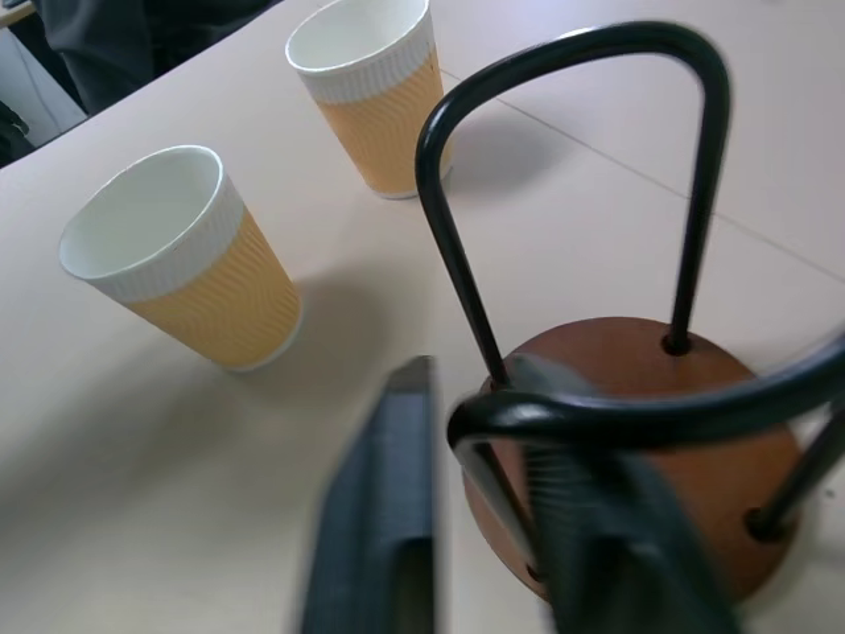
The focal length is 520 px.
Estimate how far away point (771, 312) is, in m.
0.196
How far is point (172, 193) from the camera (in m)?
0.250
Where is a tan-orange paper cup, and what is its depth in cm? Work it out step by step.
Location: (218, 296)
Edge pixels: (102, 188), (301, 310)
Size in the image = √((301 - 102)² + (310 - 188)²) = 233 px
Actual size ≈ 10.7 cm
Depth = focal length × actual size / size in the image = 520 × 10.7 / 233 = 23.9 cm
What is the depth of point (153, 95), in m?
0.491
